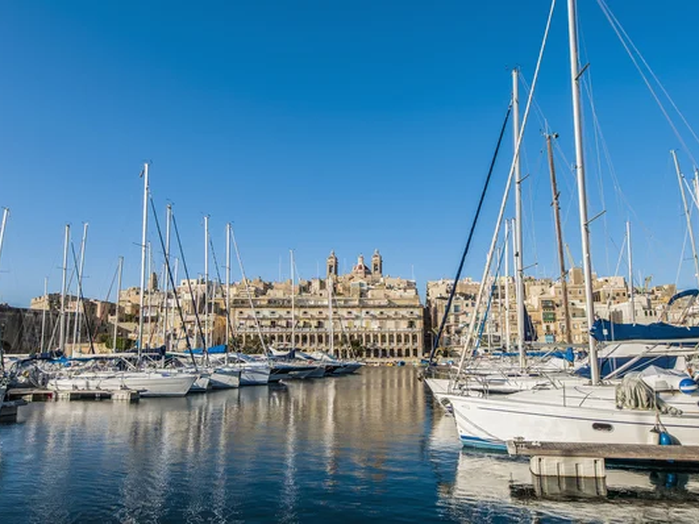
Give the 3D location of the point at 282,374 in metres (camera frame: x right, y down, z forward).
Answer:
(-6.53, 11.00, 55.65)

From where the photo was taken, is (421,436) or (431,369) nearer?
(421,436)

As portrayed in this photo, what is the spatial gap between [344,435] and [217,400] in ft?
51.6

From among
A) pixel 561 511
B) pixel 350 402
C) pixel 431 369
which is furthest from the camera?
pixel 350 402

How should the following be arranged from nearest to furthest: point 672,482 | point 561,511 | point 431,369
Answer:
point 561,511 → point 672,482 → point 431,369

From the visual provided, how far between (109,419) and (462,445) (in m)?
16.7

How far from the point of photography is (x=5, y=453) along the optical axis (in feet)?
57.5

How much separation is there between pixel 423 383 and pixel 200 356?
19.7 meters

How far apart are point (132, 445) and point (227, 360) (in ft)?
96.6

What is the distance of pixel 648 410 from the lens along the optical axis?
13620 millimetres

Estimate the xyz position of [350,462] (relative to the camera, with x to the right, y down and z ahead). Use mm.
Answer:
(42, 5601, 15840)

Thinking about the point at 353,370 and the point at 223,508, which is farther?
the point at 353,370

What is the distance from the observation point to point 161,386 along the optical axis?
36204 millimetres

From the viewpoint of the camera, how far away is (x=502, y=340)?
219 feet

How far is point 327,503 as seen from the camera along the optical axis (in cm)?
1200

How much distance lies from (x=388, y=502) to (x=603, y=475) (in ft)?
16.3

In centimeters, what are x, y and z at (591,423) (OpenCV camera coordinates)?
(598, 398, 1385)

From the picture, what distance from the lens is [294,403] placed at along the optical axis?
32854 millimetres

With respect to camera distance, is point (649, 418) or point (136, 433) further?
point (136, 433)

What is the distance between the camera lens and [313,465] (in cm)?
1554

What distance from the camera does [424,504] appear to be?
39.2 ft

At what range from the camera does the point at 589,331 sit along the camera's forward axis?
1547cm

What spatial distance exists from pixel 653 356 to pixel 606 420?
702cm
